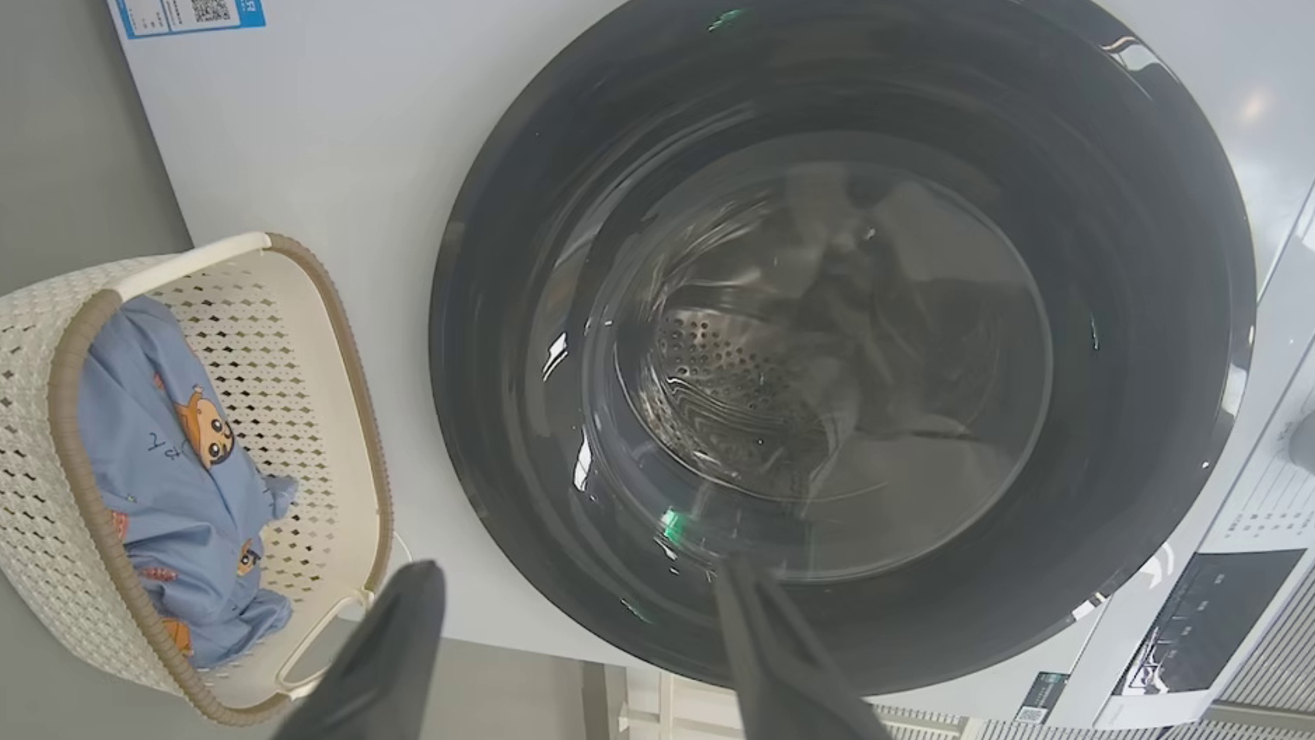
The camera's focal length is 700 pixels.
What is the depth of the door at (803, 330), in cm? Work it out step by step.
True size ≈ 45.4 cm
Opposite edges: (429, 330), (1251, 330)
Apparent size = 1251 - 429 = 822 px
Distance = focal length · true size / apparent size = 700 · 45.4 / 822 = 38.7 cm
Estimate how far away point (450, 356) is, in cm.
43.8
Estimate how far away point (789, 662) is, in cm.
8.7
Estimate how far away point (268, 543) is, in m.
0.562
